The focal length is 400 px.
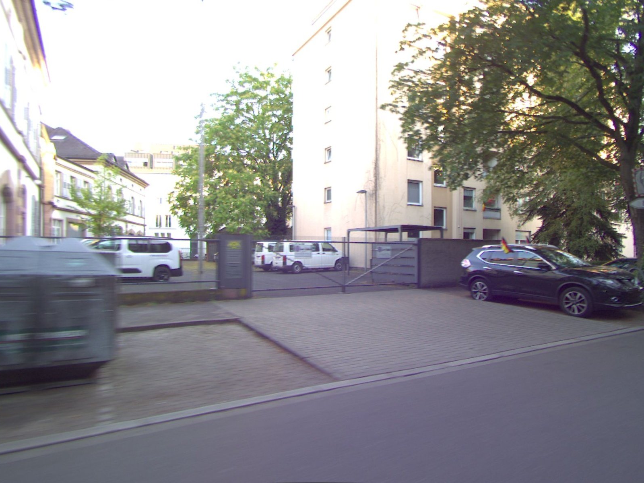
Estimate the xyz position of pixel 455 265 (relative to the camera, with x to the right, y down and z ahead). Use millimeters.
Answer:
(5200, 915, 15461)

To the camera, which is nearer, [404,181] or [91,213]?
[404,181]

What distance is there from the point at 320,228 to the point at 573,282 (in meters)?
20.5

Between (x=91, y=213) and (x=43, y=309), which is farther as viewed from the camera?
(x=91, y=213)

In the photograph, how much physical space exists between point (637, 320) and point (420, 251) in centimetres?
678

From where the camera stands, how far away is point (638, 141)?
1315cm

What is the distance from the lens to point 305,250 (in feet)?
39.6

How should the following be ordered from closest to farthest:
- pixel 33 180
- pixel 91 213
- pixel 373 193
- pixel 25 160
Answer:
pixel 25 160, pixel 33 180, pixel 373 193, pixel 91 213

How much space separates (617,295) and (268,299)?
8.30 m

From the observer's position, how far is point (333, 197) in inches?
1084

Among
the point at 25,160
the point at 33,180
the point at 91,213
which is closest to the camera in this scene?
the point at 25,160

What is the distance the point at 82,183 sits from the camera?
3559 centimetres

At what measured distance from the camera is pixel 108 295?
4554 millimetres

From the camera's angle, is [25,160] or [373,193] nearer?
[25,160]

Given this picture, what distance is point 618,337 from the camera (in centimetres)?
713

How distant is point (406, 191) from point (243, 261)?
1684cm

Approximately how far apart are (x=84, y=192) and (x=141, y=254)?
19.2 metres

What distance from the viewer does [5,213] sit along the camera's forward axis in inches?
530

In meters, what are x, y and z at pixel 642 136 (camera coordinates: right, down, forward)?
(10.28, -3.22, 12.78)

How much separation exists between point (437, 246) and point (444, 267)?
0.93 m

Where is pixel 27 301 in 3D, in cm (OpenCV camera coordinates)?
(-312, 61, 418)

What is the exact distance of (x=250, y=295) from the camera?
11102 mm

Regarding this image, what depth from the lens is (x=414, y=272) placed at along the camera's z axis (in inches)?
564
